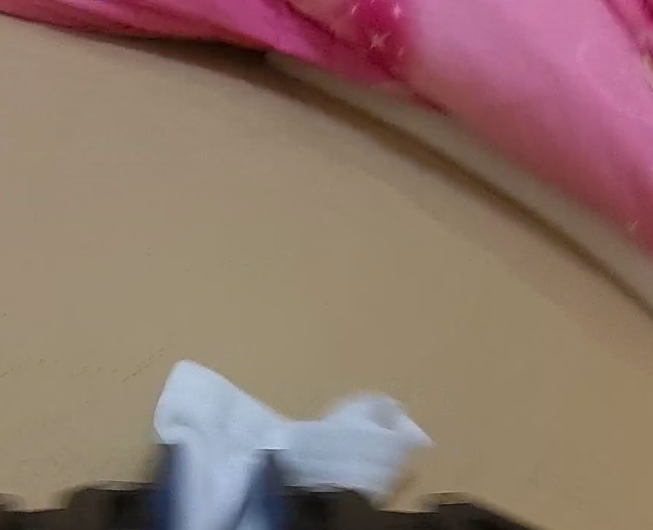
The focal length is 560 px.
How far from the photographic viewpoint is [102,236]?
0.690 feet

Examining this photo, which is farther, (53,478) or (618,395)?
(618,395)

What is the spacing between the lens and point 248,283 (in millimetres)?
221

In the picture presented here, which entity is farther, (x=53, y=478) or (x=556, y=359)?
(x=556, y=359)

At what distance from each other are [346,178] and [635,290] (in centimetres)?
24.2

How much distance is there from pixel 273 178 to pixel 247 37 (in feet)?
0.588

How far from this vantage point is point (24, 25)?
404mm

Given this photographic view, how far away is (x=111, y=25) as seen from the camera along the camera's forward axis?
0.428 meters

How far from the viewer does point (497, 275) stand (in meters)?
0.316

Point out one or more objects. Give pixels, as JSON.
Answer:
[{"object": "cuff", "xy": [272, 436]}]

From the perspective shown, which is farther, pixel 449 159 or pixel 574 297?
pixel 449 159

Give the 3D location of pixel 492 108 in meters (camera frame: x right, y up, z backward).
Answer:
(0.114, 0.106, -0.360)

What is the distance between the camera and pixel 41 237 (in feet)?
0.640

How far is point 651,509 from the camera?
8.15 inches

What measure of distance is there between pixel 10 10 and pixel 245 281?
397mm

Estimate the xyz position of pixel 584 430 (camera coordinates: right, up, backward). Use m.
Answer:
(0.121, -0.070, -0.232)

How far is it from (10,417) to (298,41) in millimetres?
361

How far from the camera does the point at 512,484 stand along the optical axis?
186mm
